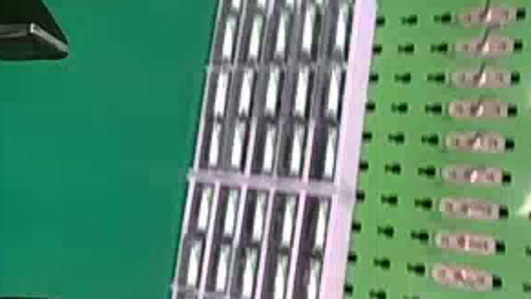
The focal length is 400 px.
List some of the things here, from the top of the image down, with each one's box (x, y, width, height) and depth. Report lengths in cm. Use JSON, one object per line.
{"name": "shiny metal part", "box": [301, 7, 17, 48], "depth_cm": 52.8}
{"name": "shiny metal part", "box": [223, 16, 14, 46], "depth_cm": 58.7}
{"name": "shiny metal part", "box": [294, 67, 16, 52], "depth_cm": 52.1}
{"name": "shiny metal part", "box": [230, 120, 18, 50], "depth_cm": 55.9}
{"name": "shiny metal part", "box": [323, 128, 16, 52], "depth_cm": 51.0}
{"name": "shiny metal part", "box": [184, 239, 20, 47], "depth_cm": 56.2}

